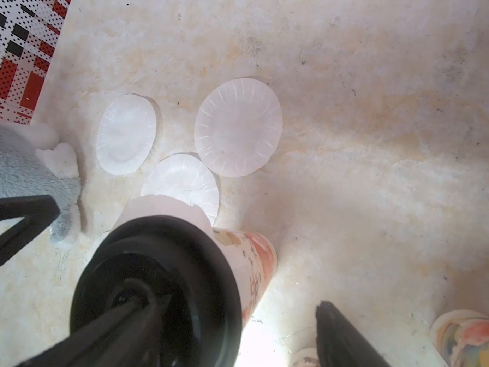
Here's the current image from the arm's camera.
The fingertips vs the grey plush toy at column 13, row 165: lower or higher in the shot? lower
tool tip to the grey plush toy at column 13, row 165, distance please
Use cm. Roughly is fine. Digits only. 37
